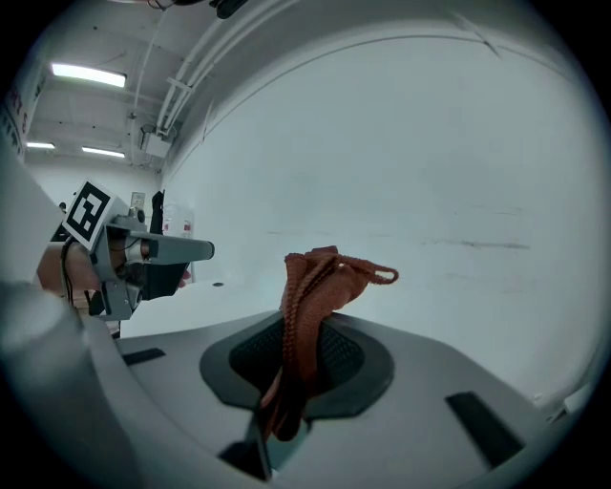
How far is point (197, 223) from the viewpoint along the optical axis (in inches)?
47.38

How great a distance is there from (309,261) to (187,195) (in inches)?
81.20

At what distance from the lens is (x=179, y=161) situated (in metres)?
1.903

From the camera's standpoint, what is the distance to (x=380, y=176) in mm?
425

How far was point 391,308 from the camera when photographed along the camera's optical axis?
400 millimetres

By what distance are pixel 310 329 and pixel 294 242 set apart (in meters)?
0.520

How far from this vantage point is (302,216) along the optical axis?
0.581 meters

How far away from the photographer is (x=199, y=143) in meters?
1.378

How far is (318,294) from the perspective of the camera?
90 millimetres

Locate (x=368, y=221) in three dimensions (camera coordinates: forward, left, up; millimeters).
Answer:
(449, -205, 66)

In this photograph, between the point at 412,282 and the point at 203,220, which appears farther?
the point at 203,220

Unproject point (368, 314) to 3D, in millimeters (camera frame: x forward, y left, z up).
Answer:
(437, -213, -249)

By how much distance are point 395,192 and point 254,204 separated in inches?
25.68

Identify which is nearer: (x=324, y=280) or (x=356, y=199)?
(x=324, y=280)

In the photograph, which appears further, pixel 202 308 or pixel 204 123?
pixel 204 123

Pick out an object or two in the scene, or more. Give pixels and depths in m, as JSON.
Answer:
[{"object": "cloth", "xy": [315, 287], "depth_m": 0.094}]

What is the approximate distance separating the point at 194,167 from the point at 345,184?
1.867 m

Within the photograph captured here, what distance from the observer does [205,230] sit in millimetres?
1080
